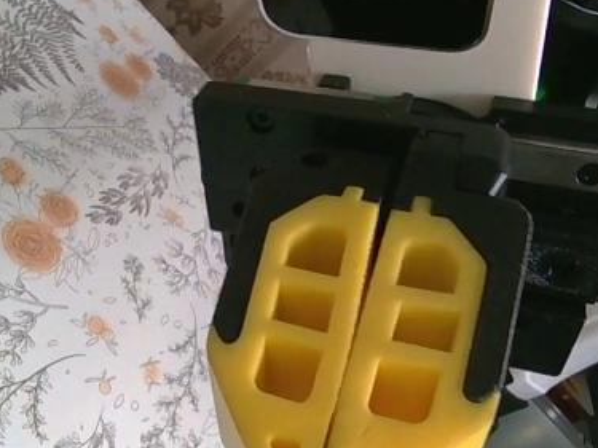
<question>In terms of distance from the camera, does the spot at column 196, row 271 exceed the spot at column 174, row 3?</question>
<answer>no</answer>
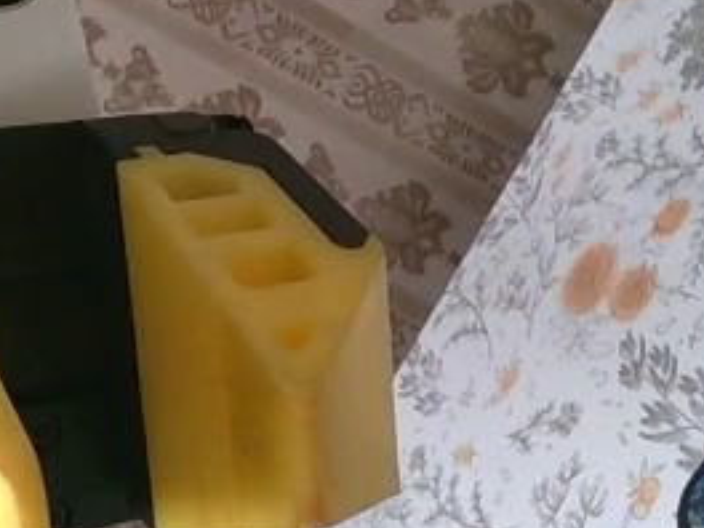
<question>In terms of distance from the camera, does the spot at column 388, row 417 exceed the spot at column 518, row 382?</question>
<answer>no</answer>
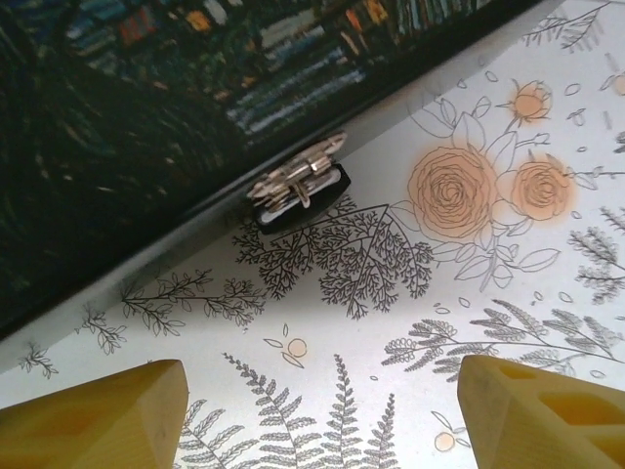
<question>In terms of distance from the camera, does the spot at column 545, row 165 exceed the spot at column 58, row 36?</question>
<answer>yes</answer>
